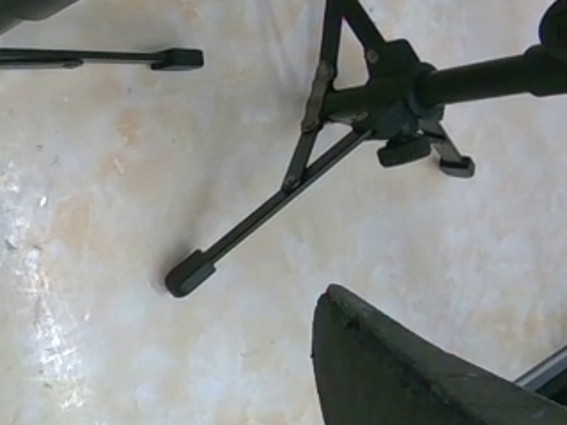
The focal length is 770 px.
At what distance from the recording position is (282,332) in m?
0.371

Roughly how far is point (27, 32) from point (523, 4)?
324 mm

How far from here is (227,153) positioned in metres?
0.350

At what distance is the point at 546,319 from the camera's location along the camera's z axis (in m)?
0.508

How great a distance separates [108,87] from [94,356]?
0.111 meters

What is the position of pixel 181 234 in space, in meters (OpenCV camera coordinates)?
(-0.045, 0.010, 0.333)

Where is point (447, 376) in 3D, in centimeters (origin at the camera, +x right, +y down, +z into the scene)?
(2.0, 2.1, 10.3)

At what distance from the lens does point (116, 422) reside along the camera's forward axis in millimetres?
312

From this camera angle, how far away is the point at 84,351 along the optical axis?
0.302 meters

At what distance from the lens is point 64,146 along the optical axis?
0.296 meters

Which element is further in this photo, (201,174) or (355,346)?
(201,174)

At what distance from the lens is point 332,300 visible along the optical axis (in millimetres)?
142

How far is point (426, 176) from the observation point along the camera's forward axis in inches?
17.19

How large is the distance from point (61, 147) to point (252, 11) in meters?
0.118

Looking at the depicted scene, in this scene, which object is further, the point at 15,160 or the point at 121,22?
the point at 121,22

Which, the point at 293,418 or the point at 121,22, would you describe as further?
the point at 293,418

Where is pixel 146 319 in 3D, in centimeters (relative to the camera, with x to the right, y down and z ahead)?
(-5.9, 4.6, 32.2)

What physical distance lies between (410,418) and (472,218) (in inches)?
14.62

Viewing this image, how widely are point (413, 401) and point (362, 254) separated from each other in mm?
306

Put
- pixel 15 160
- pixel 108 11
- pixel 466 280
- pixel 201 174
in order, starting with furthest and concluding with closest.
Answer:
pixel 466 280 > pixel 201 174 > pixel 108 11 > pixel 15 160

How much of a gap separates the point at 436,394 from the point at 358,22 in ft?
0.907

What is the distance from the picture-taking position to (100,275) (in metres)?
0.307

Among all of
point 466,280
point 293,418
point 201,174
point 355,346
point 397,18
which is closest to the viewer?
point 355,346
